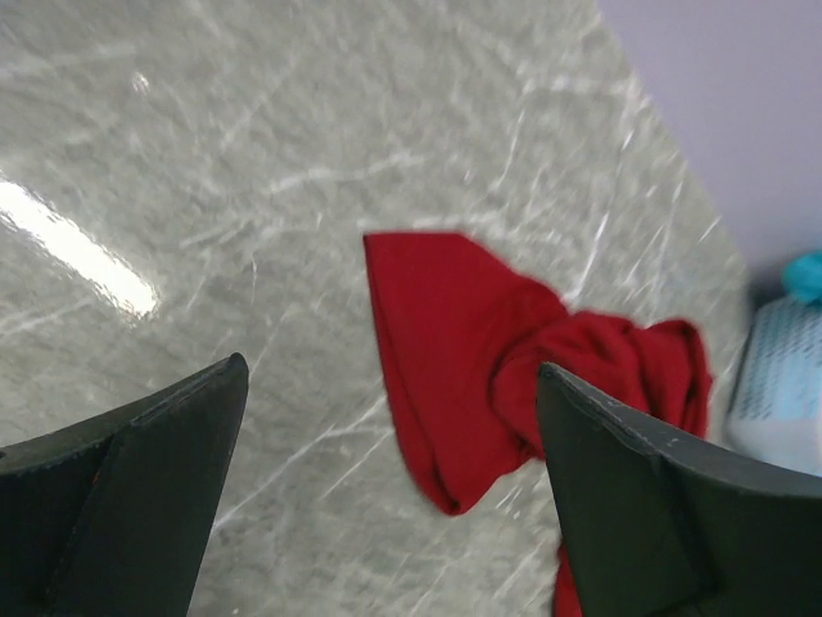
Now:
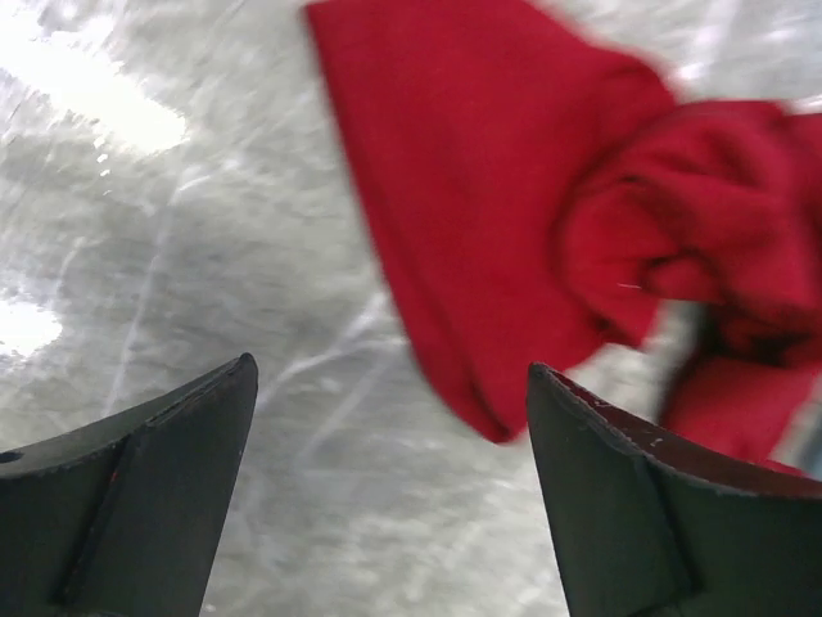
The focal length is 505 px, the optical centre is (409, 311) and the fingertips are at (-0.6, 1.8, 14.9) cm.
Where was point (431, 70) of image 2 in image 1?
[425, 272]
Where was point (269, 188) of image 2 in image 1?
[331, 322]
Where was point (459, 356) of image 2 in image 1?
[427, 447]
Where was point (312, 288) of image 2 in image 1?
[344, 384]
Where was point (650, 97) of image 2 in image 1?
[550, 306]
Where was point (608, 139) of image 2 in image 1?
[524, 327]
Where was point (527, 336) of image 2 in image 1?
[472, 442]
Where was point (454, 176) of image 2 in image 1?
[432, 332]
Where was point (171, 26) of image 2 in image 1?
[301, 235]
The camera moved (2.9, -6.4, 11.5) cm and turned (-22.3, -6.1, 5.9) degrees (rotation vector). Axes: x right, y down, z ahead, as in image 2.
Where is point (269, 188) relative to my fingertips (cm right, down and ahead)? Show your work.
Match in image 1: (331, 322)
Lens distortion: small
Corrected for the turn = (331, 322) rotated by (22.3, 6.1, -5.9) degrees = (374, 124)
Disparity in x = 374 − 269 = 105 px
Pixels from centre = 374 − 409 = -35 px
Depth = (focal length × move right − pixels from centre × move ahead) / disparity = (505 × 2.9 − (-35) × 11.5) / 105 = (1464.5 − (-402.5)) / 105 = 1867 / 105 = 17.8 cm
Right of the camera = (x − centre x) × depth / focal length = (269 − 409) × 17.8 / 505 = -4.9 cm
Down from the camera = (y − centre y) × depth / focal length = (188 − 311) × 17.8 / 505 = -4.3 cm
Offset = (right, down, depth) − fingertips = (-4.9, -4.3, 17.8) − (-0.6, 1.8, 14.9) = (-4.3, -6.1, 2.9) cm
Between the fingers? no
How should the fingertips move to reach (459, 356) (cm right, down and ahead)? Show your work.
Match in image 1: (427, 447)
Lens distortion: small
Corrected for the turn = (427, 447) rotated by (22.3, 6.1, -5.9) degrees = (484, 242)
Disparity in y = 242 − 356 = -114 px
Pixels from centre = 242 − 311 = -69 px
Depth = (focal length × move down − pixels from centre × move ahead) / disparity = (505 × (-6.4) − (-69) × 11.5) / (-114) = (-3232 − (-793.5)) / (-114) = -2438.5 / (-114) = 21.4 cm
Right of the camera = (x − centre x) × depth / focal length = (459 − 409) × 21.4 / 505 = 2.1 cm
Down from the camera = (y − centre y) × depth / focal length = (356 − 311) × 21.4 / 505 = 1.9 cm
Offset = (right, down, depth) − fingertips = (2.1, 1.9, 21.4) − (-0.6, 1.8, 14.9) = (2.7, 0.1, 6.5) cm
Between the fingers? no
